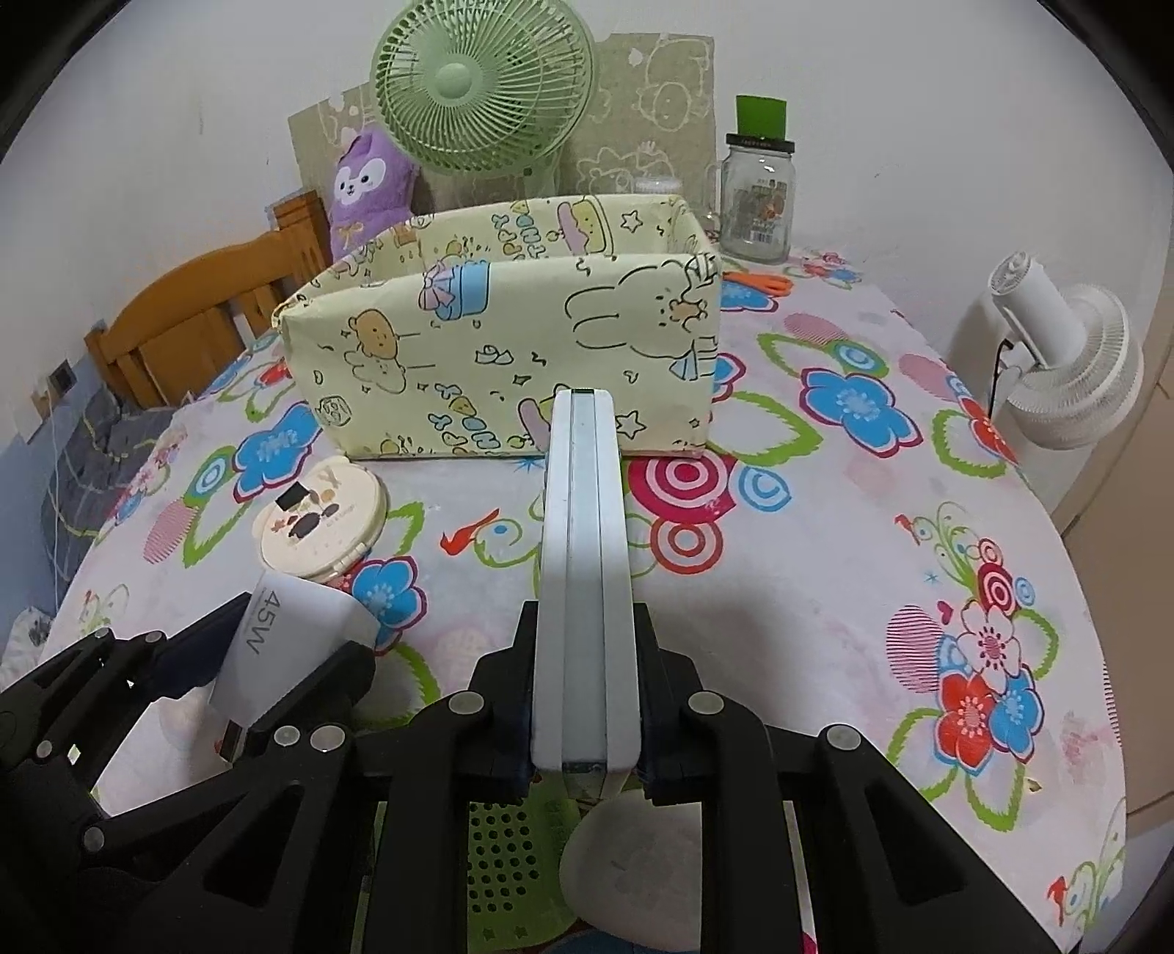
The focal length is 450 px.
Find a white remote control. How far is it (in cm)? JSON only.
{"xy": [585, 579], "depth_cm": 9.8}
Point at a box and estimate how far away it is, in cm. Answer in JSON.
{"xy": [513, 360], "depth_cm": 17.0}
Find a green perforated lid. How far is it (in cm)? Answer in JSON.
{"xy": [513, 865], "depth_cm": 9.7}
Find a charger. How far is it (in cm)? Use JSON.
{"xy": [290, 646], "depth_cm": 11.3}
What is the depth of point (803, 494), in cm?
18.8
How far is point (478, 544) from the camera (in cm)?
18.5
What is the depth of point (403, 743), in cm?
6.4
